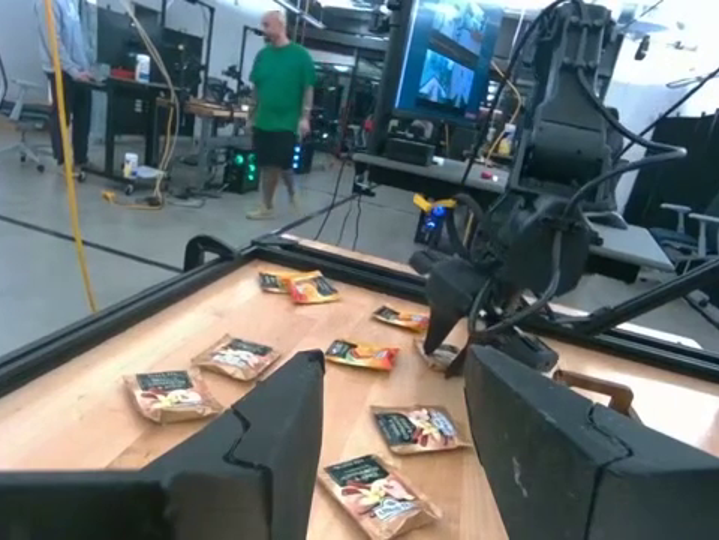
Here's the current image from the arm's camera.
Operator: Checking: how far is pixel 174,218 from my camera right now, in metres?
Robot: 3.803m
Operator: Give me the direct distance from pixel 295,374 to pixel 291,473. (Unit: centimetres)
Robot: 2.1cm
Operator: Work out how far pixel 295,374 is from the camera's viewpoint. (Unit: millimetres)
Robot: 89mm
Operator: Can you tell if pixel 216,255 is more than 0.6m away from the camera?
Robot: Yes
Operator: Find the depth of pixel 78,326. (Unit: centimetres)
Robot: 44.2cm
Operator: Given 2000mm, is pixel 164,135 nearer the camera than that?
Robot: No
